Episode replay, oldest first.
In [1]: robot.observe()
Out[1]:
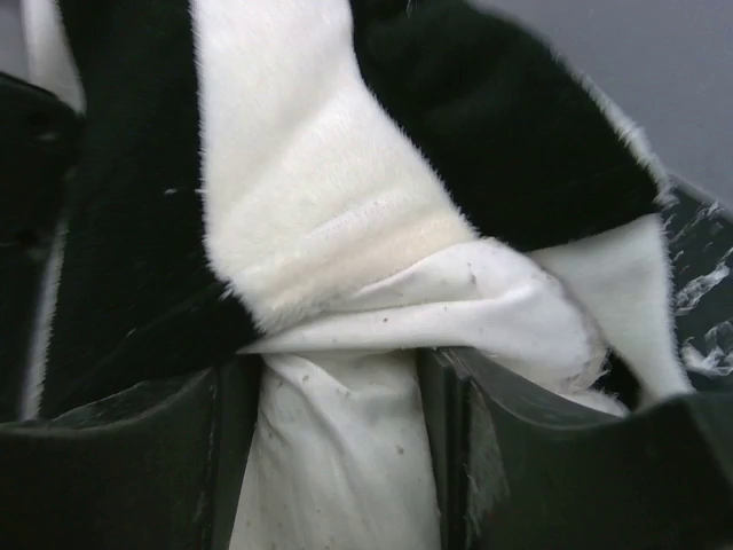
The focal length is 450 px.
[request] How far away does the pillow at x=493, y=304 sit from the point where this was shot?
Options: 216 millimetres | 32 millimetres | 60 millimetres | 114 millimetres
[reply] 114 millimetres
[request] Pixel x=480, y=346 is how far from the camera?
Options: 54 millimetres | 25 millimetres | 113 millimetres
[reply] 113 millimetres
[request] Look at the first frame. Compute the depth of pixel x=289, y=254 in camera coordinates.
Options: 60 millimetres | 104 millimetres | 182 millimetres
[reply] 104 millimetres
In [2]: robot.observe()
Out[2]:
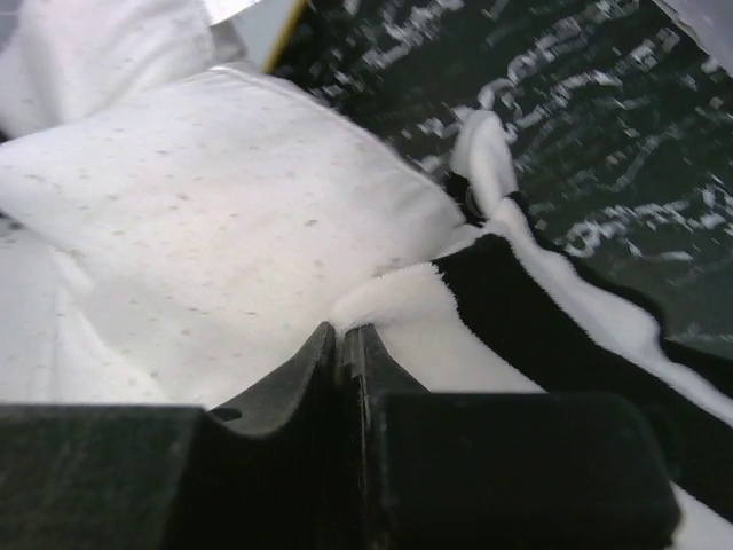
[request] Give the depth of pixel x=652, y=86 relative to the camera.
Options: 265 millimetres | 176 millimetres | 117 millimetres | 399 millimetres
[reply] 399 millimetres
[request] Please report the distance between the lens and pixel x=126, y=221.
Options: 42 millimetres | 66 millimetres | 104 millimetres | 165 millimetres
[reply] 165 millimetres
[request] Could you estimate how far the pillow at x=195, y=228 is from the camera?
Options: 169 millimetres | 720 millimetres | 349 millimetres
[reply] 169 millimetres
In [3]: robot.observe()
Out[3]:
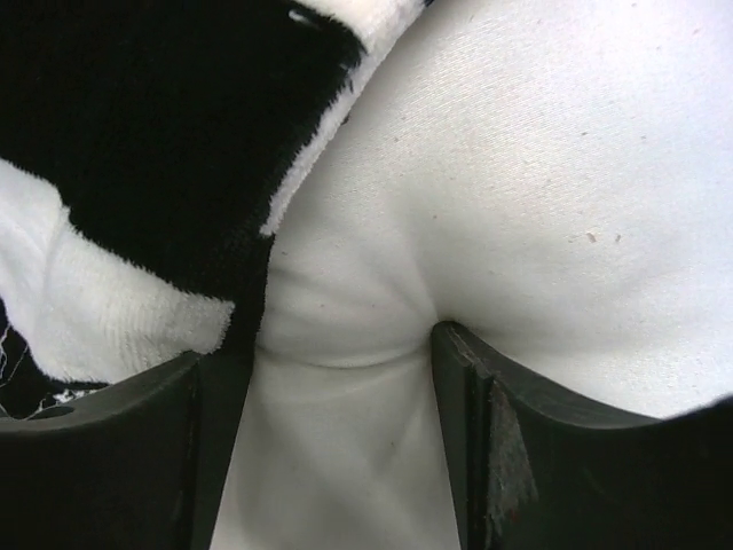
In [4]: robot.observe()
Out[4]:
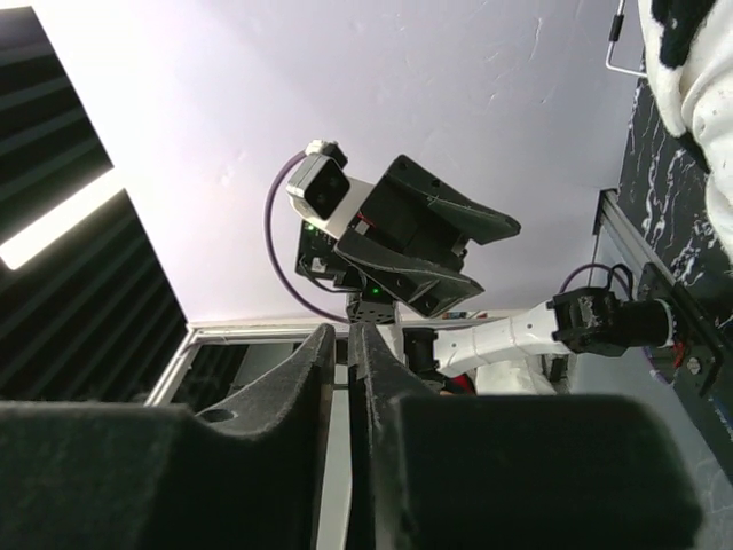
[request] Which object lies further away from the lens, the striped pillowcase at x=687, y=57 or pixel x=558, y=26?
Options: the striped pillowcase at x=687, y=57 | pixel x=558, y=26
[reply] pixel x=558, y=26
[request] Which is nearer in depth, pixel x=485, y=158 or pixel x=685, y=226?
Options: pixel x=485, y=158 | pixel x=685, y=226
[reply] pixel x=685, y=226
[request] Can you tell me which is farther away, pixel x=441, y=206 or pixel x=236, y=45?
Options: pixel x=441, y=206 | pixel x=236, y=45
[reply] pixel x=236, y=45
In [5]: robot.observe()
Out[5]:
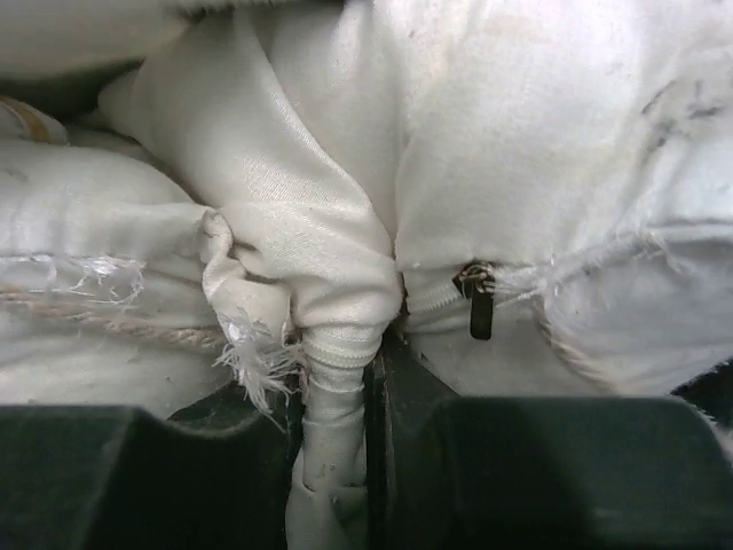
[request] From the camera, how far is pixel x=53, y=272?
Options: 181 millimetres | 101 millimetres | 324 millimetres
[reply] 101 millimetres
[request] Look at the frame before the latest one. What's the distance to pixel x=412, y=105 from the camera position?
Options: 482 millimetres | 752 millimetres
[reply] 752 millimetres
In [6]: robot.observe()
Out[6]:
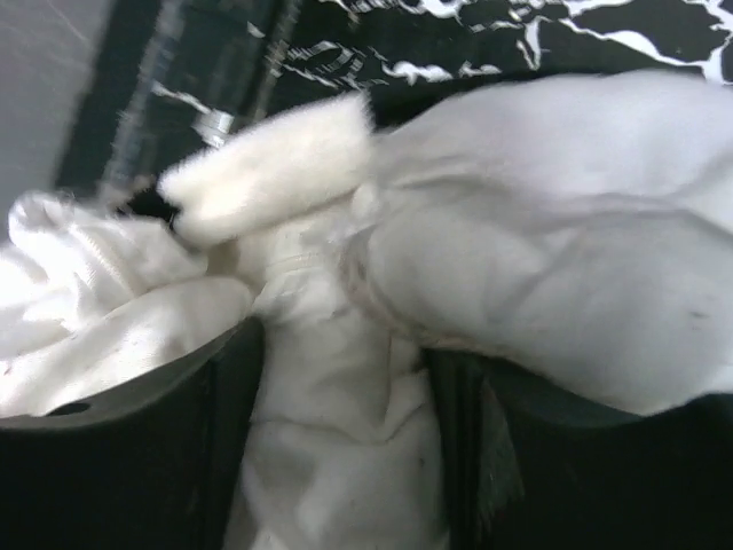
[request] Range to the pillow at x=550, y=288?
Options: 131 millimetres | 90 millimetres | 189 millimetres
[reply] 90 millimetres
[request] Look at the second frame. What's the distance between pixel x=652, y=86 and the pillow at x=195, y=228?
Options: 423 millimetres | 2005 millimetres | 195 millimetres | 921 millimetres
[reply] 423 millimetres
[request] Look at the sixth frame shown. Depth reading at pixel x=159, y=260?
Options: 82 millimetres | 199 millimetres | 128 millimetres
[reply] 128 millimetres
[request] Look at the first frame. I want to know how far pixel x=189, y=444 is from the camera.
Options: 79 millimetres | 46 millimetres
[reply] 79 millimetres
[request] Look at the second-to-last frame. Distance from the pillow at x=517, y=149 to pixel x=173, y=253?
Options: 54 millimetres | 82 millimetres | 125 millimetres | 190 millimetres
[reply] 82 millimetres
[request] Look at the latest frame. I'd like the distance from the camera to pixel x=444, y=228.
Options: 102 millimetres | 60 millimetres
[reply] 102 millimetres
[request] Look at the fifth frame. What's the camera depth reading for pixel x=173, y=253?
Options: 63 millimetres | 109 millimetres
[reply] 109 millimetres
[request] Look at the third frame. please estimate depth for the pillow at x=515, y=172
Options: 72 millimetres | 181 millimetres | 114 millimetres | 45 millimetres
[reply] 114 millimetres
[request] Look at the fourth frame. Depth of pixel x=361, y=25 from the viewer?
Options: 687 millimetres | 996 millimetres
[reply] 687 millimetres
